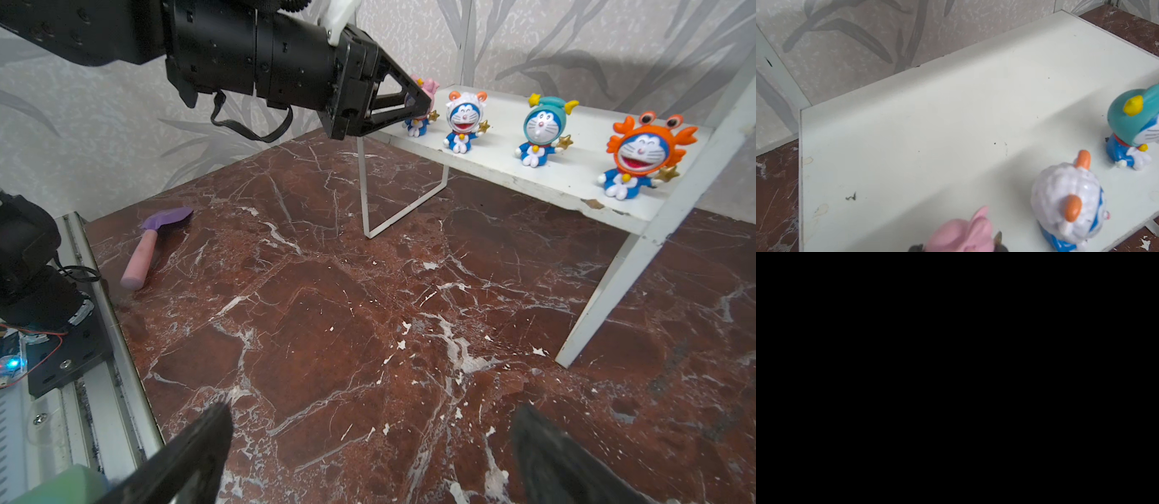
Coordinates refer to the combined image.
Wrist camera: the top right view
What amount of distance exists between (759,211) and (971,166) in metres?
0.36

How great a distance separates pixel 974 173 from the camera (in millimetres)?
156

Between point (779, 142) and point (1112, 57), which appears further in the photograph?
point (779, 142)

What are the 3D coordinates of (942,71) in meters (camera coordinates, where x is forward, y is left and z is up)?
(0.230, 0.014, 0.049)

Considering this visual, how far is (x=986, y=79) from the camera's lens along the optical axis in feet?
0.70

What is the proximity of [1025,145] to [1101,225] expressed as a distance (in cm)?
7.3

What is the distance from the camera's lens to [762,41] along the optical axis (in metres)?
0.18

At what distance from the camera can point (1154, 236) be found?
268 mm

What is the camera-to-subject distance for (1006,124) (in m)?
0.18

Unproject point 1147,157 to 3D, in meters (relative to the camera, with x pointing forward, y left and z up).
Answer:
(0.142, -0.111, -0.017)

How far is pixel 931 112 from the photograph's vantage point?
0.20 metres

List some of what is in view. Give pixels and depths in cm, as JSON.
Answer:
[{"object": "shelf", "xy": [914, 137], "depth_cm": 18.1}]

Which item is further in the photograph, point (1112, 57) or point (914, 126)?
point (1112, 57)

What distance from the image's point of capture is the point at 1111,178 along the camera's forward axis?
0.14 metres

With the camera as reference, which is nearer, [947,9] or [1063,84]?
[1063,84]

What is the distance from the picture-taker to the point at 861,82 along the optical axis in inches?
18.68

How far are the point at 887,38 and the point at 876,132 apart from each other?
12.27 inches

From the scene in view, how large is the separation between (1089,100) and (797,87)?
0.24 metres
